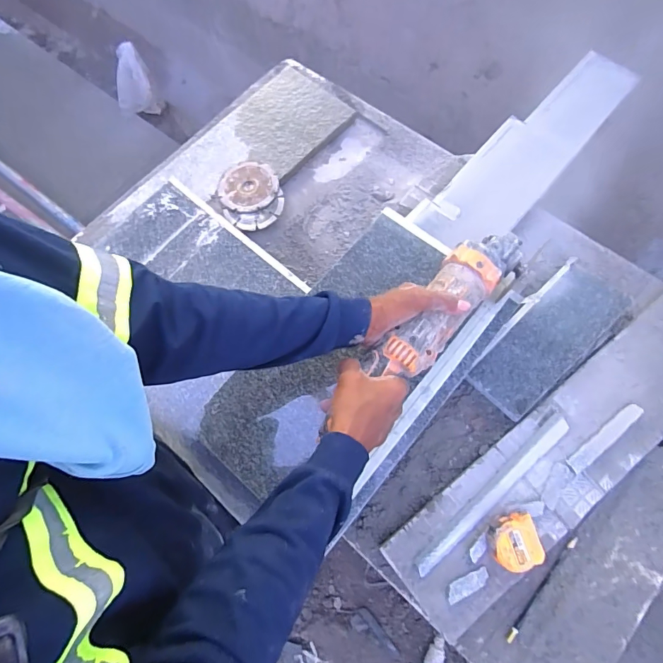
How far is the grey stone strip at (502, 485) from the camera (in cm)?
53.1
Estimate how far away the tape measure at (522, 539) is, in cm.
50.9
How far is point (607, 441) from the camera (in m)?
0.540
